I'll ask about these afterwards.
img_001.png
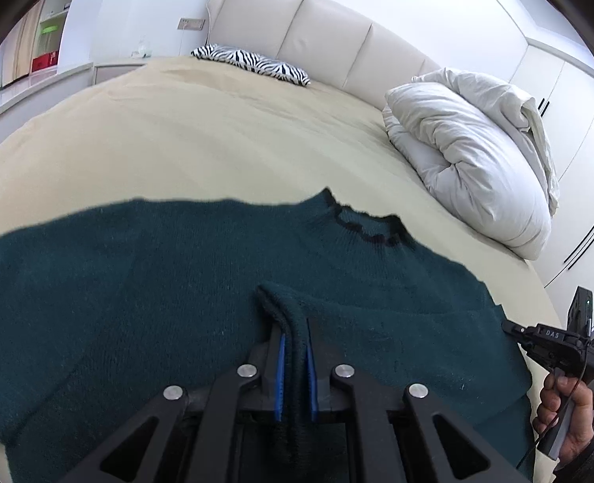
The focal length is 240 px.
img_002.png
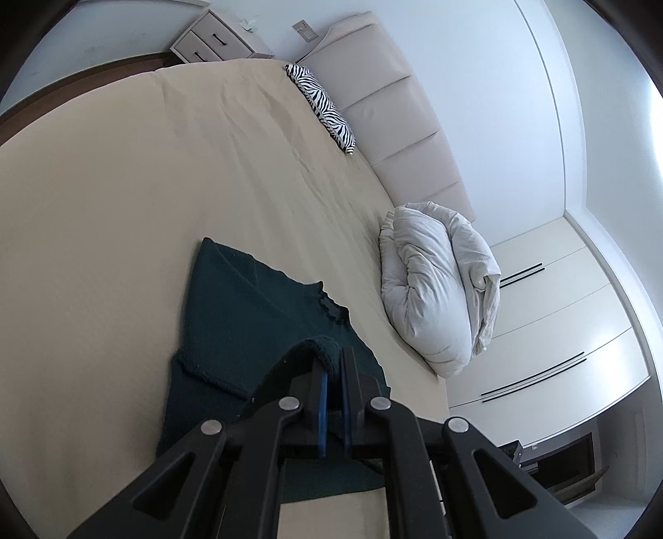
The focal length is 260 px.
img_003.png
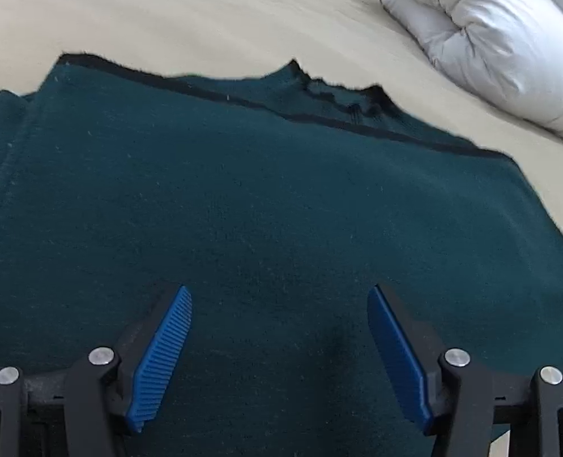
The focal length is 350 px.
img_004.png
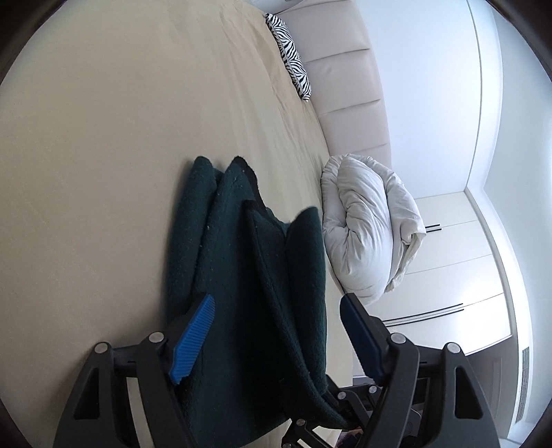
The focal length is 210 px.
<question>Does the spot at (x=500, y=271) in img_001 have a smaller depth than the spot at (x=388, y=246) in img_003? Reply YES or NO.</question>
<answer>NO</answer>
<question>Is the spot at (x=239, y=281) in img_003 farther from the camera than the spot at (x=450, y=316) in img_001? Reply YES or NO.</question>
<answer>NO</answer>
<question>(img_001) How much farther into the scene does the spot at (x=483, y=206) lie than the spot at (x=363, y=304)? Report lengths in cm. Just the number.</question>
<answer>23.1</answer>
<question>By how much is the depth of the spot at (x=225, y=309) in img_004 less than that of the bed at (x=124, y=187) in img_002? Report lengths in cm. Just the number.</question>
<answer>5.4</answer>
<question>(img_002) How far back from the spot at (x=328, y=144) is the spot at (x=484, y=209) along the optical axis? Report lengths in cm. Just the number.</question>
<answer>101.9</answer>
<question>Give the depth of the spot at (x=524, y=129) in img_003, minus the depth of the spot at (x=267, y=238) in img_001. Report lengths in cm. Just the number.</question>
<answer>33.9</answer>
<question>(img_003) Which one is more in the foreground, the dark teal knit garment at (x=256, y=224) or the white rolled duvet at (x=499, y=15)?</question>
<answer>dark teal knit garment</answer>
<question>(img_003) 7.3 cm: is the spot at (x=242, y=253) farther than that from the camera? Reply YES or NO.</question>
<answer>YES</answer>
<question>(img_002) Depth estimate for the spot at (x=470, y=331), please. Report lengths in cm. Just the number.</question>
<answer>84.0</answer>
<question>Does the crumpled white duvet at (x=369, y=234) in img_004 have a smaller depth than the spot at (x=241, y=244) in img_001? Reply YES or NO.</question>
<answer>NO</answer>
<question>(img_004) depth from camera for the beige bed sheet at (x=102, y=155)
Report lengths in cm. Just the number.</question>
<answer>7.9</answer>
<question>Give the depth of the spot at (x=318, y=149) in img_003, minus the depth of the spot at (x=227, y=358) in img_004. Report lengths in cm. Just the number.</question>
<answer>9.1</answer>
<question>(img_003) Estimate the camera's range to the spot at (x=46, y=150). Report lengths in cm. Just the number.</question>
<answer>14.3</answer>
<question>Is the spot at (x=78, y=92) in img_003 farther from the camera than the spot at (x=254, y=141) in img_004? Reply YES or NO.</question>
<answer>NO</answer>
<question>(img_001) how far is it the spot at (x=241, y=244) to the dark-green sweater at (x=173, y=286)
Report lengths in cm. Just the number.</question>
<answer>5.5</answer>
